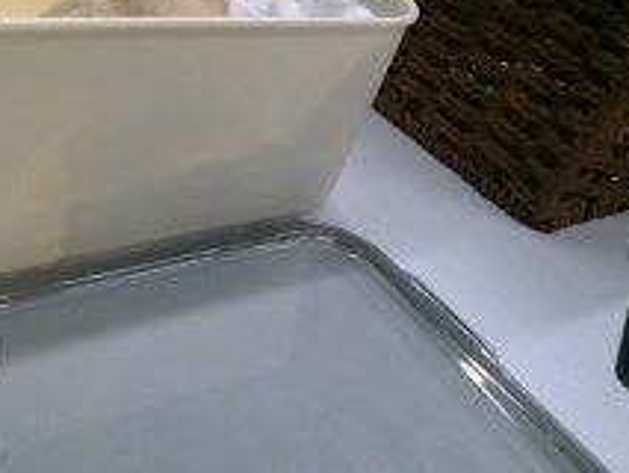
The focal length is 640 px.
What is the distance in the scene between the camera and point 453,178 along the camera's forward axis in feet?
0.958

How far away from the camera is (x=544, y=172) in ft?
0.862

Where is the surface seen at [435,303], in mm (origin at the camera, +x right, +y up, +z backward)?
(38, -21, -212)

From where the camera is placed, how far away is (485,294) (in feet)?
0.755

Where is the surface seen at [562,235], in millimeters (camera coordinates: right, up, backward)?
(101, 1, -278)

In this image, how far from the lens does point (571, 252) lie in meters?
0.269

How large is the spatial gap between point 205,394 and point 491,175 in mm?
172

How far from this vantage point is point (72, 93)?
14.2cm

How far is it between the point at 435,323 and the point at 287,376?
0.189 feet

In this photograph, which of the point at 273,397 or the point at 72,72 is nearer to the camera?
the point at 72,72

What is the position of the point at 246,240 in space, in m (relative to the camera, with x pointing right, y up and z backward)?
(-0.023, -0.001, -0.210)

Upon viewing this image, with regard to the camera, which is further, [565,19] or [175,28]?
[565,19]

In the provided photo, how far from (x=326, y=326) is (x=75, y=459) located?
8.3 cm

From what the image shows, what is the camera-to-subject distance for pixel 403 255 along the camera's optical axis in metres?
0.234

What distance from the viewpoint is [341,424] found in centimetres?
16.5

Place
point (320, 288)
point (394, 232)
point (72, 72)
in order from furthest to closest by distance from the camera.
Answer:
point (394, 232) → point (320, 288) → point (72, 72)

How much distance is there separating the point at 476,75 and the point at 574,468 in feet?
0.539

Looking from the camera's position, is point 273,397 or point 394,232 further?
point 394,232

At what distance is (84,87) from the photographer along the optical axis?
143mm

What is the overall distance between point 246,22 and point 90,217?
0.066 meters

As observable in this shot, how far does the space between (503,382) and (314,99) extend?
0.100 meters

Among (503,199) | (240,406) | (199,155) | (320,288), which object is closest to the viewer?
(240,406)

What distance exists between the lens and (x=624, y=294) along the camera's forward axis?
0.839 ft
